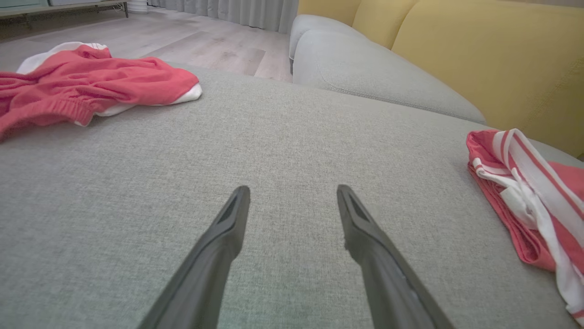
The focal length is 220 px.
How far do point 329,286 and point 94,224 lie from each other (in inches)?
5.91

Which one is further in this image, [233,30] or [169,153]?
[233,30]

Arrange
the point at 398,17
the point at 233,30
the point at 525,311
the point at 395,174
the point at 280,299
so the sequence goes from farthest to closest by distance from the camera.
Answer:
1. the point at 233,30
2. the point at 398,17
3. the point at 395,174
4. the point at 525,311
5. the point at 280,299

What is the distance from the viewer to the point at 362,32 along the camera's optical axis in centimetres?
204.9

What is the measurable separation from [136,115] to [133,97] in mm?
17

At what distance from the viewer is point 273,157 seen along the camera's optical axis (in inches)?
8.12

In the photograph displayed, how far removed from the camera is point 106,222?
0.136m

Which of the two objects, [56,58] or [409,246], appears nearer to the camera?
[409,246]

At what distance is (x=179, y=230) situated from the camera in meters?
0.141

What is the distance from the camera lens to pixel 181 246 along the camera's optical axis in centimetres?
13.5

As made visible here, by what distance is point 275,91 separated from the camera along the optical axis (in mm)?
335

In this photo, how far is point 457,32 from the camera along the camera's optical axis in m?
0.915

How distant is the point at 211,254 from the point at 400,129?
11.99 inches

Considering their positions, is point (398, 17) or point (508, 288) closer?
point (508, 288)

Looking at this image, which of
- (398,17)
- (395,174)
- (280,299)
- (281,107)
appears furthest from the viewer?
(398,17)

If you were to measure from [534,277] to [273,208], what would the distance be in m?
0.215

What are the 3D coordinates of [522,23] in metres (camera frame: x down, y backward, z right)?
(-0.476, -0.649, 0.722)

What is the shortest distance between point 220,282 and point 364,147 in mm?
214

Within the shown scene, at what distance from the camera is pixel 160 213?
147 millimetres

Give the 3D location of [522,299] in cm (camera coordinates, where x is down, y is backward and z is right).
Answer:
(9.1, -15.2, 16.7)

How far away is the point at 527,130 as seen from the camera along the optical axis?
2.042 ft

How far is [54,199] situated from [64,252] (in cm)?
4.3

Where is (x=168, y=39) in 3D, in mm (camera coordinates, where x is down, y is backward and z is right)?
(-1150, -1839, -1051)
